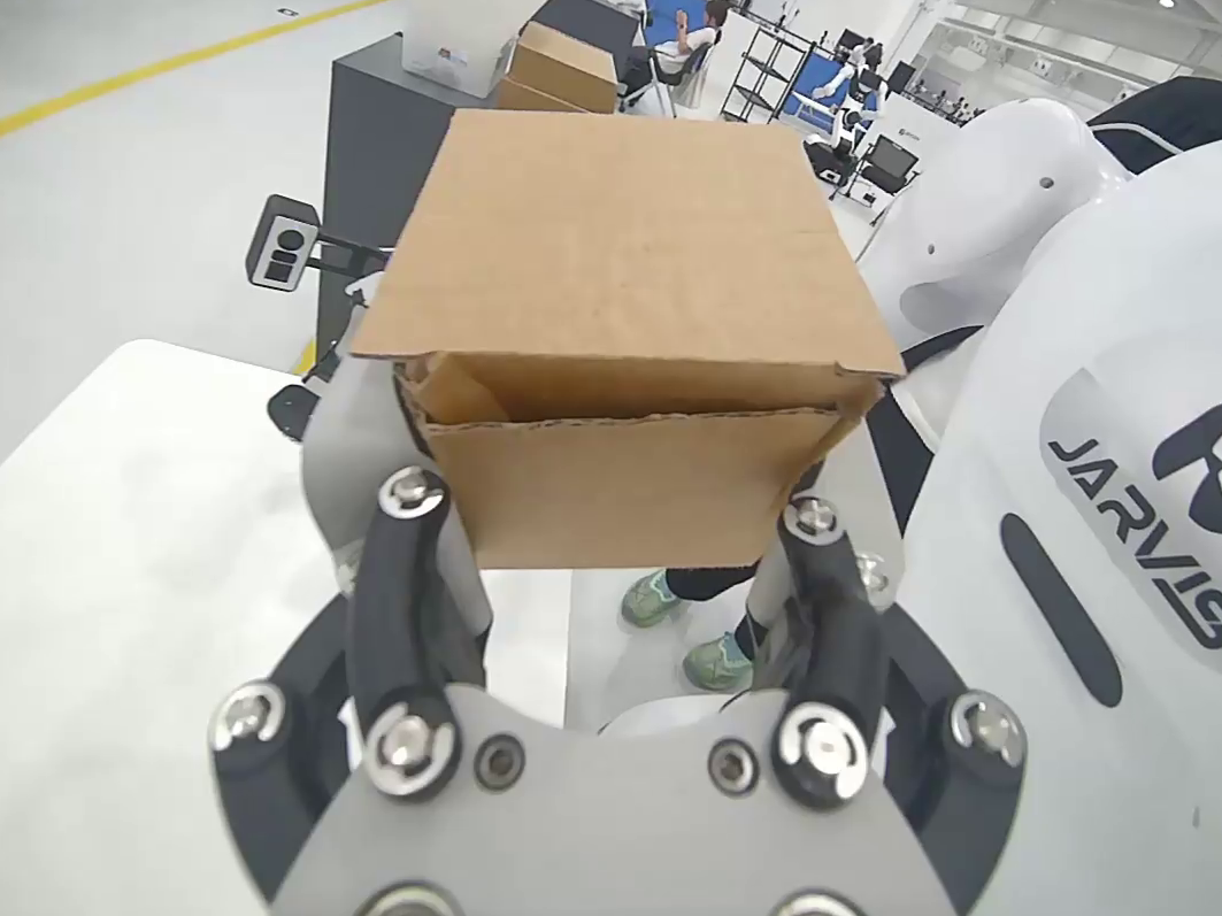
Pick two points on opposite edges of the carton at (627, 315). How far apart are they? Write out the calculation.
Actual size ~ 10.5 cm
Edges: (627, 117), (627, 567)
Apparent size = 567 - 117 = 450 px
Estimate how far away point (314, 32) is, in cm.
371.5
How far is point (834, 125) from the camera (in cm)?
602.8
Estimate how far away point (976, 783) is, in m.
0.066
